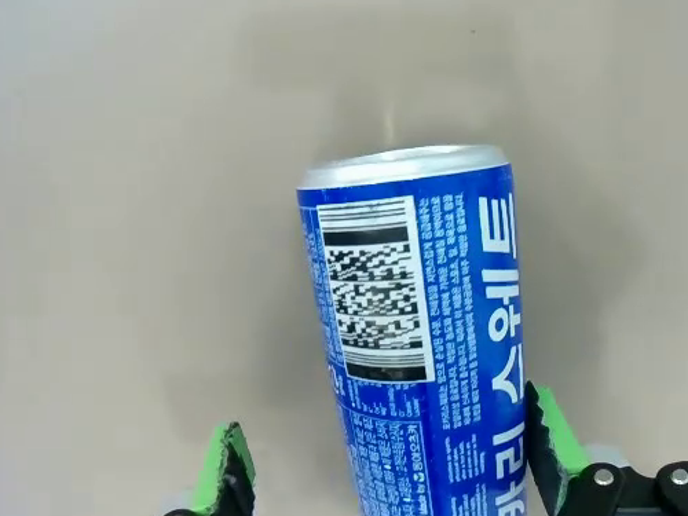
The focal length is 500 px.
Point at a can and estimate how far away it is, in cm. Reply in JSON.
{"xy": [424, 383], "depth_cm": 10.8}
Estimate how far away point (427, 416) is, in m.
0.110
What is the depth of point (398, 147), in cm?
14.7
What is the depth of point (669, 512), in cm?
9.0
